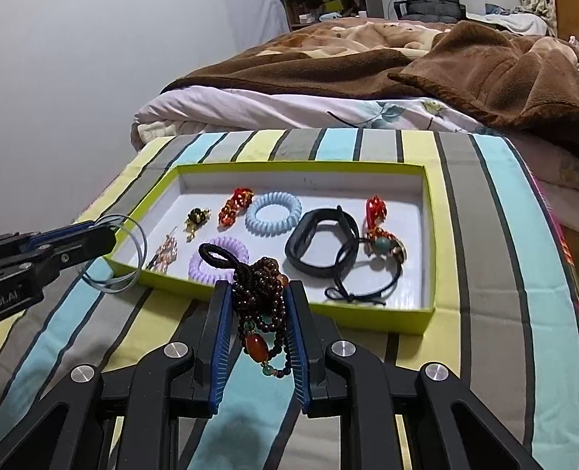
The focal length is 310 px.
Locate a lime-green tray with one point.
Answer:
(429,239)

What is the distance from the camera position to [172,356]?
0.237ft

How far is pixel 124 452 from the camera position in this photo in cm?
4.1

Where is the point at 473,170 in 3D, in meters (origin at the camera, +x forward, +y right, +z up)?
(0.294, 0.207, 0.067)

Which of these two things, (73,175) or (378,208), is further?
(73,175)

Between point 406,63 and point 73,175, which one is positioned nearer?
point 406,63

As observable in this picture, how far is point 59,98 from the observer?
932 millimetres

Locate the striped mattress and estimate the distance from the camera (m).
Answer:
(483, 329), 0.176 m

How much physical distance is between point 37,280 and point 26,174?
4.185 feet

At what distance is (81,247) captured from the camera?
14.6cm

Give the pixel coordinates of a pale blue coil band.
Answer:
[274, 213]

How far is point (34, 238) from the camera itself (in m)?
0.145

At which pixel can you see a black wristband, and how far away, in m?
(317,249), 0.256 m

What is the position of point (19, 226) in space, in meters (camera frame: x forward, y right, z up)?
(0.924, -1.121, 0.011)

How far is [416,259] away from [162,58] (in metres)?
1.613

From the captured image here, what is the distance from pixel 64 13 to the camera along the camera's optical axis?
0.781m

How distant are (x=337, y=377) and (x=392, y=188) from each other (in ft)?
0.786

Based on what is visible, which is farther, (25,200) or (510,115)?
(25,200)

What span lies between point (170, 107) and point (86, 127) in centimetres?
73.3

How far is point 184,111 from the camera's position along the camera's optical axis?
0.677m

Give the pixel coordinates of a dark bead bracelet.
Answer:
[260,304]

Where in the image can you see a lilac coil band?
(196, 265)

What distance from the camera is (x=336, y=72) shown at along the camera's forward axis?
68.0cm
